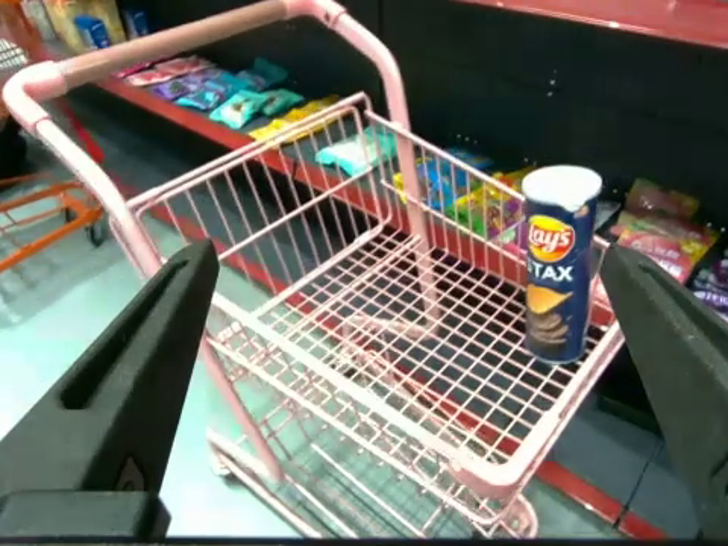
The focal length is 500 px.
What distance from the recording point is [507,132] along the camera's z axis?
3.301ft

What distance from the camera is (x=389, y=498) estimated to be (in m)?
0.989

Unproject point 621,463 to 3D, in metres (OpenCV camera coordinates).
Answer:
(0.502, 0.372, 0.942)

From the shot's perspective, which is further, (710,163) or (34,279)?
(34,279)

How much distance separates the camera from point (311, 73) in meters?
1.269

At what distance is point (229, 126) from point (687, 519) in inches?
48.84

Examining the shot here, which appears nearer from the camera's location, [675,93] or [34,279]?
[675,93]

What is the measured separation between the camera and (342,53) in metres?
1.170

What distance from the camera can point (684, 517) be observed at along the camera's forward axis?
865 mm

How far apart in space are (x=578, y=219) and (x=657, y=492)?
0.750 metres

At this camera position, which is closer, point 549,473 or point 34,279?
point 549,473

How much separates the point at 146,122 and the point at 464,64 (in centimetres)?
161.4

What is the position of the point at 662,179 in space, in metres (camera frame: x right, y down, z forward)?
(0.528, -0.165, 0.860)

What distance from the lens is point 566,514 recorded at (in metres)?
0.961

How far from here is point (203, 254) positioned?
12.0cm

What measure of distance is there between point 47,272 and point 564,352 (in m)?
1.675

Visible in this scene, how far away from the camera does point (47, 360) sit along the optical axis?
4.567 ft

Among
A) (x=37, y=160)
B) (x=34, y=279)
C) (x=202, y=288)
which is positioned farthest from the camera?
(x=37, y=160)

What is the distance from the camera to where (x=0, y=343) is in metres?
1.453

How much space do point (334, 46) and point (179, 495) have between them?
3.468 ft

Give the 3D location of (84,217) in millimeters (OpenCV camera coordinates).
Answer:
(-933, -185, 1663)

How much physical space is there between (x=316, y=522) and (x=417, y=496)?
0.207 meters

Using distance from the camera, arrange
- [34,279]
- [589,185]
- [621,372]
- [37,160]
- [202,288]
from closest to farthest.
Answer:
1. [202,288]
2. [589,185]
3. [621,372]
4. [34,279]
5. [37,160]
